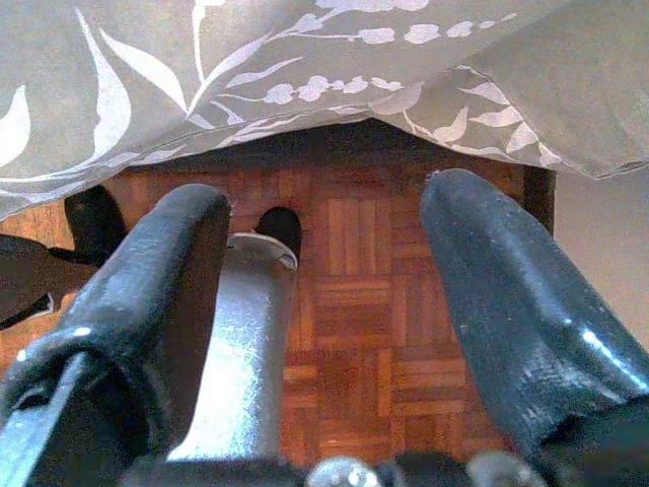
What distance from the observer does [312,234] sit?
67.5cm

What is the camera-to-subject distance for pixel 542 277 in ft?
0.198

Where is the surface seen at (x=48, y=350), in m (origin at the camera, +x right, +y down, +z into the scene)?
(-0.038, 0.016, 0.057)

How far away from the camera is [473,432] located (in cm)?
74.7

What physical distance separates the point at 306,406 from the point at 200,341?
0.726 meters

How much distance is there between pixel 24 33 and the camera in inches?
4.79

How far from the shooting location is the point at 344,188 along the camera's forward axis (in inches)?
26.08

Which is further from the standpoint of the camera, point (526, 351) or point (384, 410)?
point (384, 410)

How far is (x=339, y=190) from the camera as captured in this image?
2.176 ft

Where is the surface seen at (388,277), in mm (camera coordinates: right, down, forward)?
(114, 65, 695)

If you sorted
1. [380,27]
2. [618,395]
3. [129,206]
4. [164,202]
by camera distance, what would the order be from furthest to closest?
[129,206], [380,27], [164,202], [618,395]

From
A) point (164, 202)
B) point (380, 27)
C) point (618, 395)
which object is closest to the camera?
point (618, 395)

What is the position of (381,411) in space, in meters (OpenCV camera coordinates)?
(0.110, 0.313, 0.742)

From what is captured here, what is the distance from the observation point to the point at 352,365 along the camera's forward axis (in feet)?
2.367

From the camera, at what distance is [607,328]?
0.055 metres

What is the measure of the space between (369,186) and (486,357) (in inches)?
23.85

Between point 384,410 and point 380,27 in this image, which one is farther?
point 384,410

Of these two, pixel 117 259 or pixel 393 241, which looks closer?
pixel 117 259

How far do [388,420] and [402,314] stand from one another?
20.8cm

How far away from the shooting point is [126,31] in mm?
127

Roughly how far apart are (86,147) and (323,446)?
0.742 metres

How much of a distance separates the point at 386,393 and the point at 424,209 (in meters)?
0.701

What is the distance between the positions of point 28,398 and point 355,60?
15.9 centimetres
